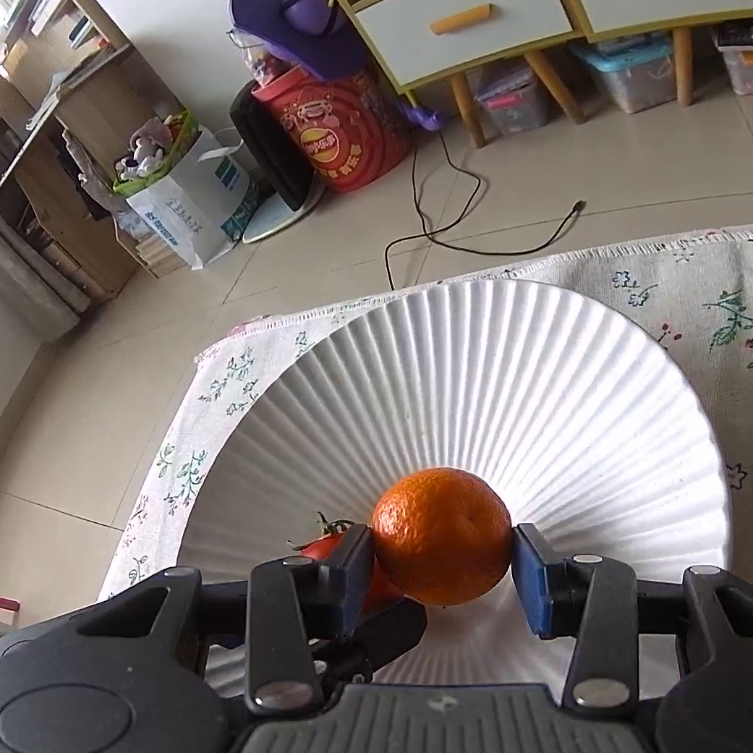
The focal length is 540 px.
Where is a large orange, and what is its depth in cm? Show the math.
Position in the image: (439, 526)
Edge pixels: (441, 468), (441, 605)
Size in pixels = 605 - 468 = 137 px
Real size ≈ 3.6 cm
Distance = focal length · real size / size in pixels = 540 · 3.6 / 137 = 14.2 cm
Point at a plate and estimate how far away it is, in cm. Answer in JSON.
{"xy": [536, 388], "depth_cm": 18.9}
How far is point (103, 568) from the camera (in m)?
0.87
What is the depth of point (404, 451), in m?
0.22
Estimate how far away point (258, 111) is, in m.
1.04
